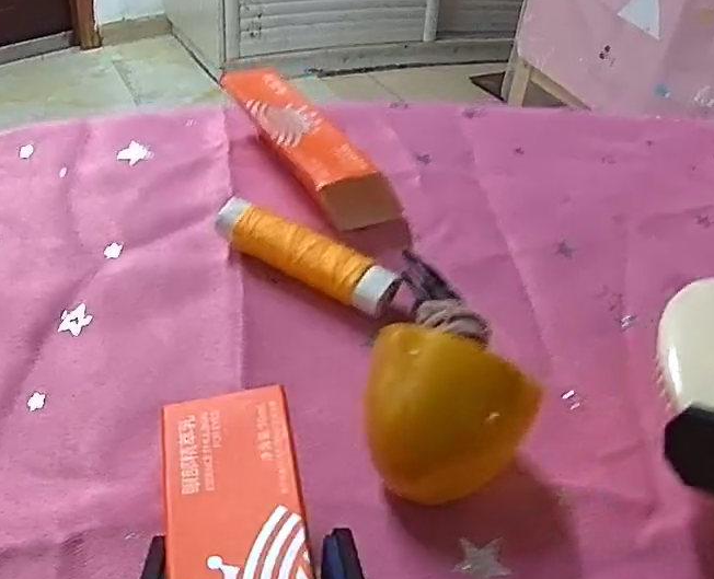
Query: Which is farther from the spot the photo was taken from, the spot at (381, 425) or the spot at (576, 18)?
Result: In this photo, of the spot at (381, 425) and the spot at (576, 18), the more distant one is the spot at (576, 18).
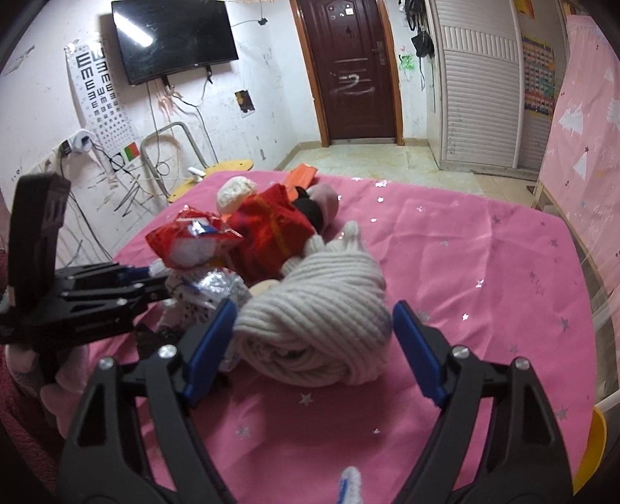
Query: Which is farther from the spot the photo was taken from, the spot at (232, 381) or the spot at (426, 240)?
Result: In this photo, of the spot at (232, 381) and the spot at (426, 240), the more distant one is the spot at (426, 240).
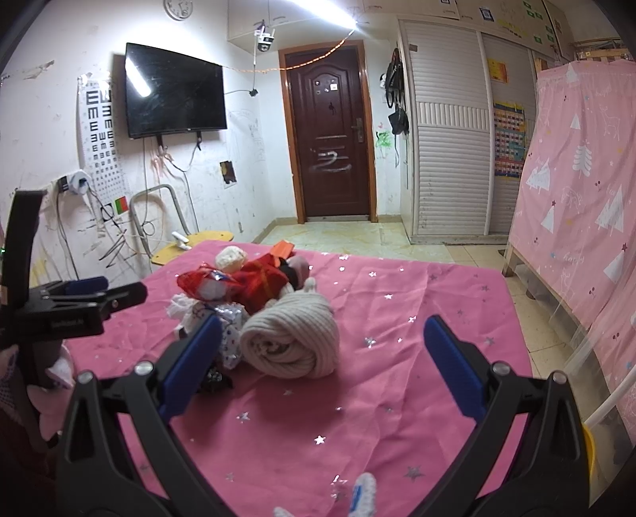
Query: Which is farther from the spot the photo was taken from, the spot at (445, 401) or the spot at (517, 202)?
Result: In this photo, of the spot at (445, 401) and the spot at (517, 202), the more distant one is the spot at (517, 202).
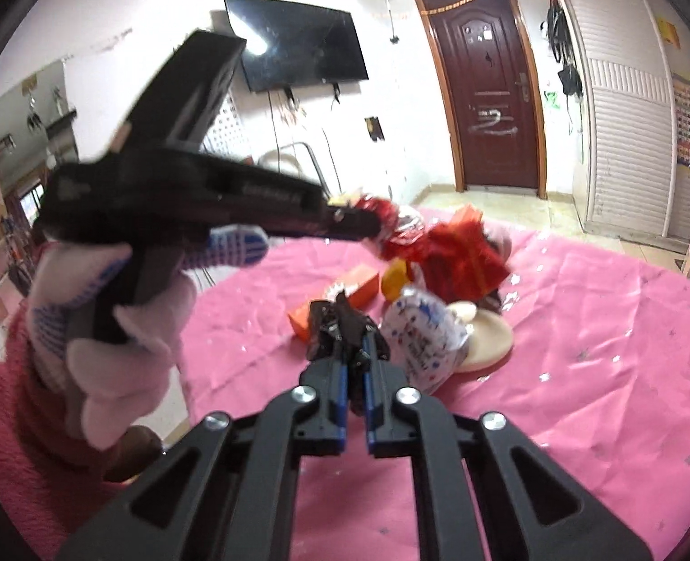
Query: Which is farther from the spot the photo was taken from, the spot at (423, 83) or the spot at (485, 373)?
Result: In this photo, of the spot at (423, 83) and the spot at (485, 373), the more distant one is the spot at (423, 83).
